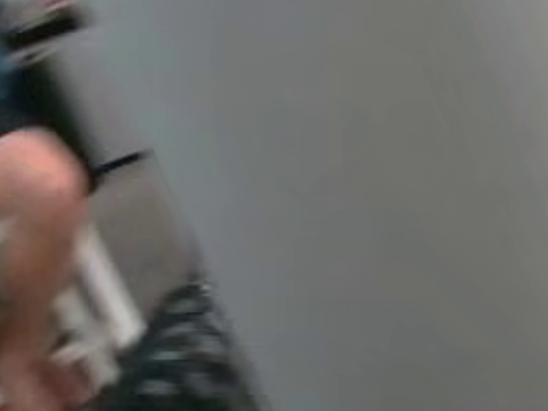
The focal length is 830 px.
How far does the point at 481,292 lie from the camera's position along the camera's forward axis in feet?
0.14

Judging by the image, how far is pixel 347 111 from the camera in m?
0.05

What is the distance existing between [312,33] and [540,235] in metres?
0.02

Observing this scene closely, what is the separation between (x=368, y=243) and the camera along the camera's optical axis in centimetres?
4.4

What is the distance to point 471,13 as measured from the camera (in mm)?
41

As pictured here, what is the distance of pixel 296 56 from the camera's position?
0.167 ft

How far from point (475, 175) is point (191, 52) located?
2.2cm

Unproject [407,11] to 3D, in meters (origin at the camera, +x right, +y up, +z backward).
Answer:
(0.007, 0.010, -0.042)

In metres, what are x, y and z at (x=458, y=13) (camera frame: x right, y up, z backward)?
(0.009, 0.010, -0.042)

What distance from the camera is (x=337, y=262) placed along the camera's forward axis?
0.05m

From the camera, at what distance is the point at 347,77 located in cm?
5.1

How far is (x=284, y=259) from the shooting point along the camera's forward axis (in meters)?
0.05

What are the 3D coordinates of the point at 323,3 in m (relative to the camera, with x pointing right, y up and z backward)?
(0.003, 0.012, -0.049)

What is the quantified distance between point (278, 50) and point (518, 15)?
16 mm

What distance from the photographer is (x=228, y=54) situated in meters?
0.05
